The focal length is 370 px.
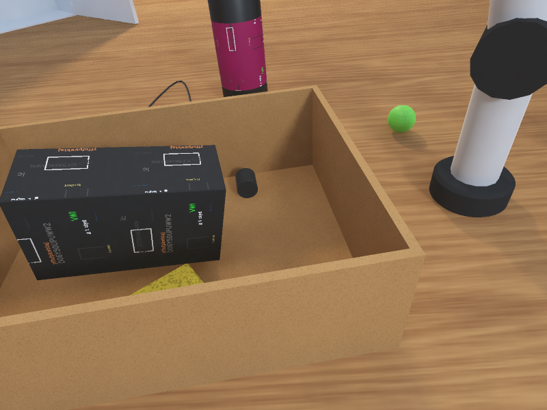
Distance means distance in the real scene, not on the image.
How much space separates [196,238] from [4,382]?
0.176m

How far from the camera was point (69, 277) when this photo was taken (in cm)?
40.9

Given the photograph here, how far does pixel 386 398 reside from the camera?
0.293 m

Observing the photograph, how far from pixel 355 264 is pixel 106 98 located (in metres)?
0.742

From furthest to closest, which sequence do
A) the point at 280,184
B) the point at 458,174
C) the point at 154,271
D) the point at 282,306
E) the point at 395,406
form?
the point at 280,184 > the point at 458,174 > the point at 154,271 > the point at 395,406 > the point at 282,306

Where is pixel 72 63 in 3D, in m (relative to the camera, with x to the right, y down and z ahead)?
(-0.544, -0.381, 0.999)

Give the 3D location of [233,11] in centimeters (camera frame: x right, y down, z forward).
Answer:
(-6.4, -31.2, 59.5)

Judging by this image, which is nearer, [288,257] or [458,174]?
[288,257]

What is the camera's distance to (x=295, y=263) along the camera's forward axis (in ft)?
1.321

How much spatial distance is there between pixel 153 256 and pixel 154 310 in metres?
0.124

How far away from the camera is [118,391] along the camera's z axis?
0.298 m

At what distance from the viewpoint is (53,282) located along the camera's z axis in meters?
0.406

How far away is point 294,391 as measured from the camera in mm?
302

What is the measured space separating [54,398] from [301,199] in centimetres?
32.7

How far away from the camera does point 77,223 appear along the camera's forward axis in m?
0.304

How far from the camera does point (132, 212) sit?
0.310 m

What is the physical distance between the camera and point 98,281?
0.402 m

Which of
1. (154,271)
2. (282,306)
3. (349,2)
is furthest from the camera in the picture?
(349,2)

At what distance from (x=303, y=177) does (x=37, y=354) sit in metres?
0.367

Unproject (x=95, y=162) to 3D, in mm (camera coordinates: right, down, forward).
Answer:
(-152, -36, 316)

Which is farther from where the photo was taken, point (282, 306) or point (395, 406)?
point (395, 406)

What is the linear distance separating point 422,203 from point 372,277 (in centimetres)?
25.0

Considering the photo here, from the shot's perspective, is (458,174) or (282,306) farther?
(458,174)
